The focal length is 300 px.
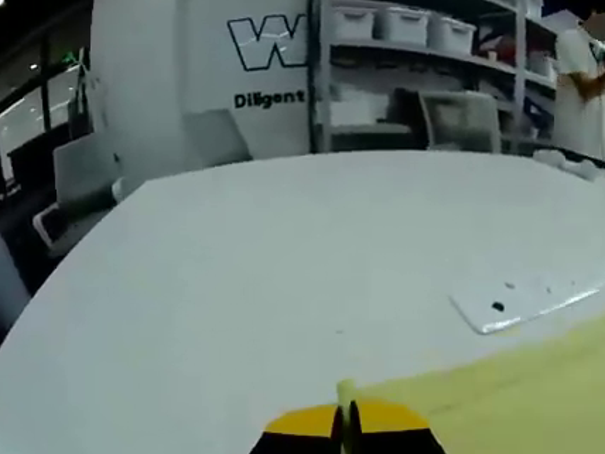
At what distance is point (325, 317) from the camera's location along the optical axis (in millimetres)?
195

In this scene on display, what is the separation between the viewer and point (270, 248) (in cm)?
29.4

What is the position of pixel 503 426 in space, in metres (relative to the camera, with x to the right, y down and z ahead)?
(0.095, 0.094, 0.095)

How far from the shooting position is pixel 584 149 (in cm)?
79.5

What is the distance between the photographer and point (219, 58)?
6.412ft

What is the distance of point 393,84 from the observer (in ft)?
7.209

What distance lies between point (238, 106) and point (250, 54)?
42.3 cm

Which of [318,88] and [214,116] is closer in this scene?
[214,116]

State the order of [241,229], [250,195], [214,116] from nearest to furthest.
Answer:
[241,229]
[250,195]
[214,116]

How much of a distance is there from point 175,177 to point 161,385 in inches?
23.43

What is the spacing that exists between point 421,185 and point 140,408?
462 millimetres

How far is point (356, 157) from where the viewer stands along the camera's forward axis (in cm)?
66.4

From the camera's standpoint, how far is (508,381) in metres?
0.119

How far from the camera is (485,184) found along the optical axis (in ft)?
1.512

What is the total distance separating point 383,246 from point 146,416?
0.793ft

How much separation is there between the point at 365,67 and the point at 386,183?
207.1 centimetres

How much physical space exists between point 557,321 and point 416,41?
1.898 meters

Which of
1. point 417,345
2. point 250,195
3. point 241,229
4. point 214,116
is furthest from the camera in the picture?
point 214,116

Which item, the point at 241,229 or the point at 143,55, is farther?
the point at 143,55

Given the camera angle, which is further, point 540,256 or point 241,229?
point 241,229

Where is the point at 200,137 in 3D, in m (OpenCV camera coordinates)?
(-0.539, -0.470, 1.458)

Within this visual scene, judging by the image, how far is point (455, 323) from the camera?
174 mm

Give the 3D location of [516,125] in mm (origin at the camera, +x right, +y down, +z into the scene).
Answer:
(1575, -851, 1773)
